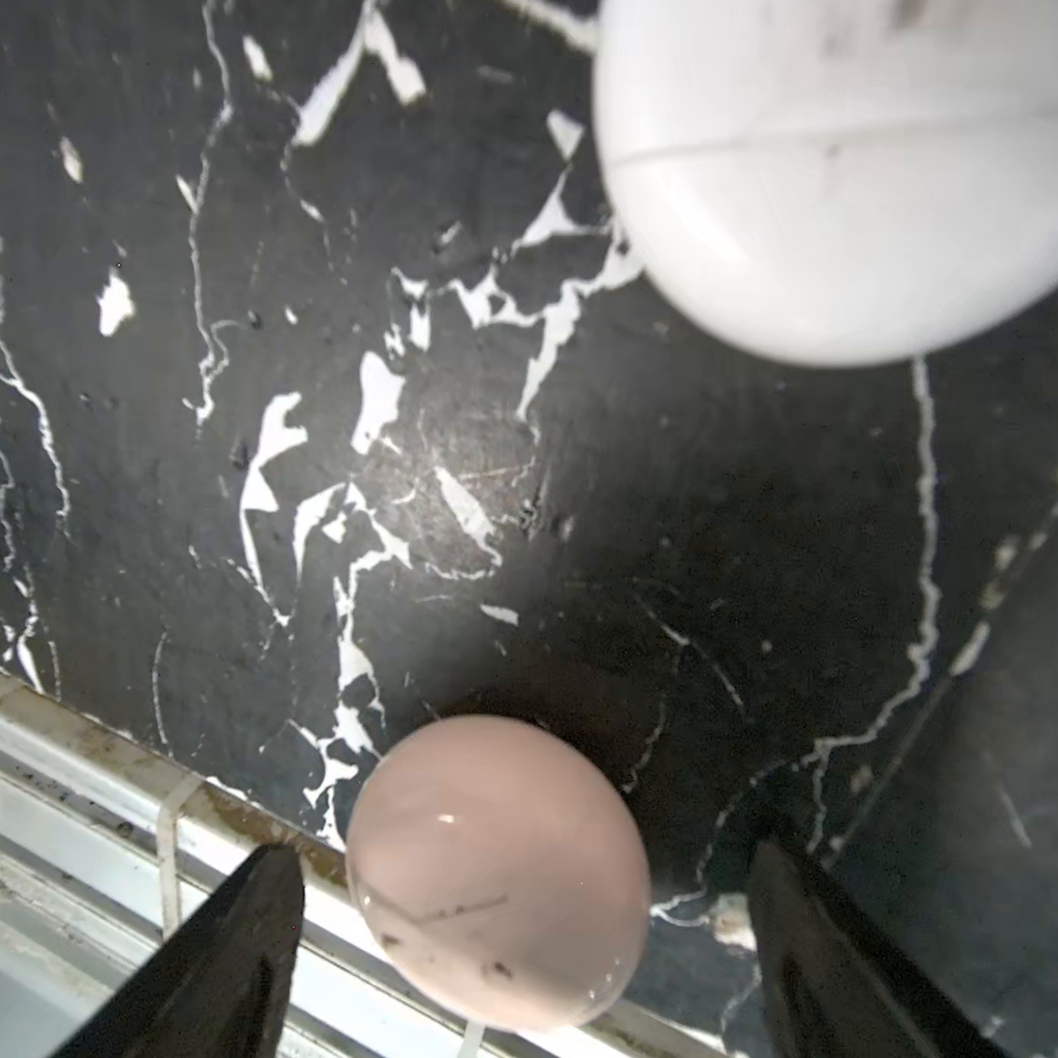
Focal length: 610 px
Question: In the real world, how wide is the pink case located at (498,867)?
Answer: 4.7 centimeters

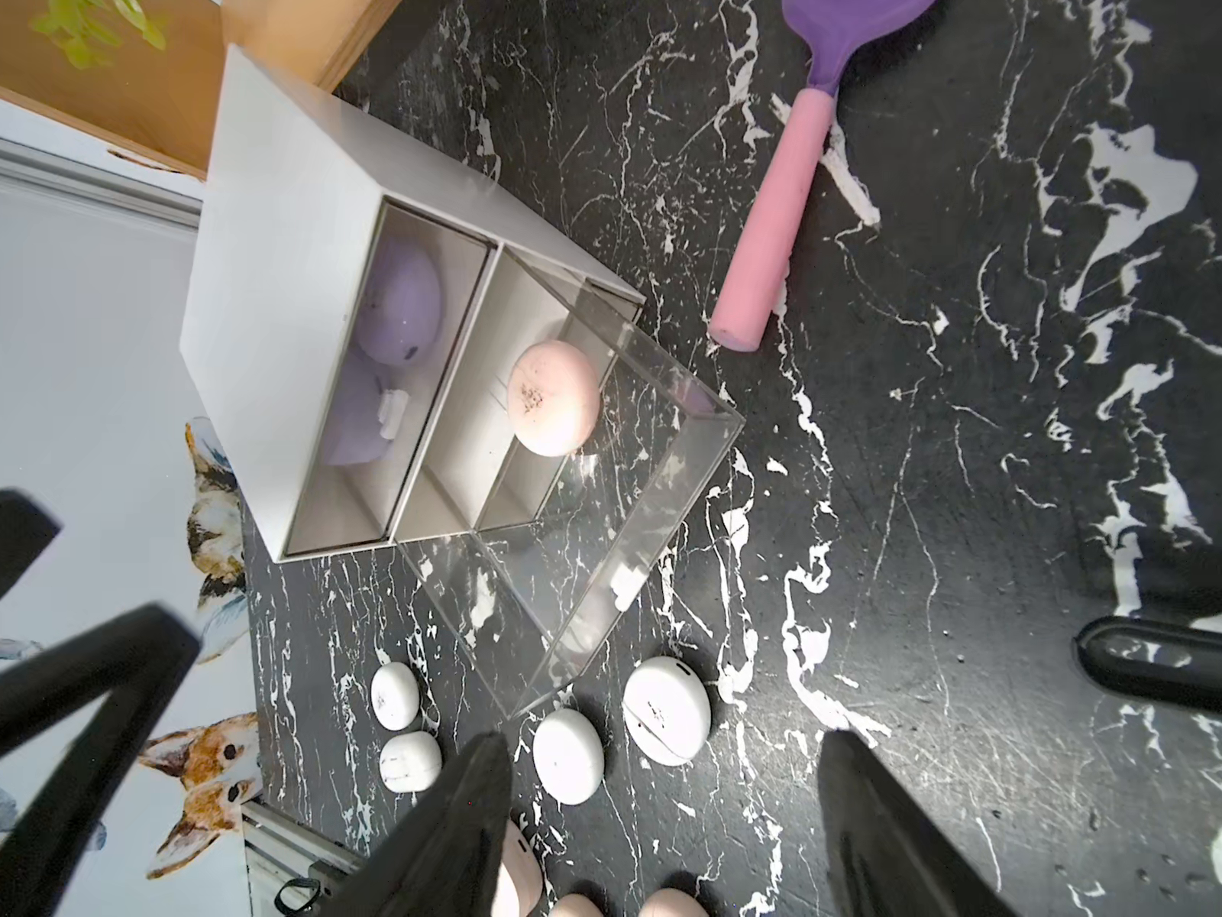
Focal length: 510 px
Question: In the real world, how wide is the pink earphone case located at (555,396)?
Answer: 4.2 centimeters

